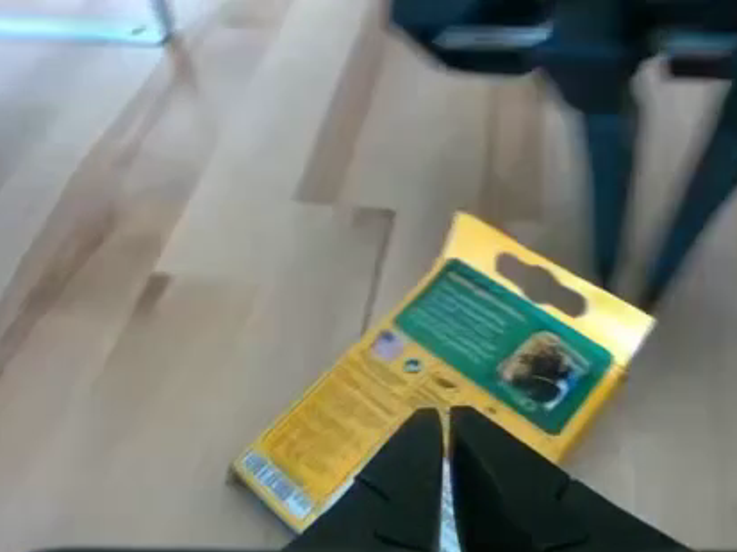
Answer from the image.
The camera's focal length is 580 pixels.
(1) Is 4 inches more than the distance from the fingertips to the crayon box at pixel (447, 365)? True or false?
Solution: True.
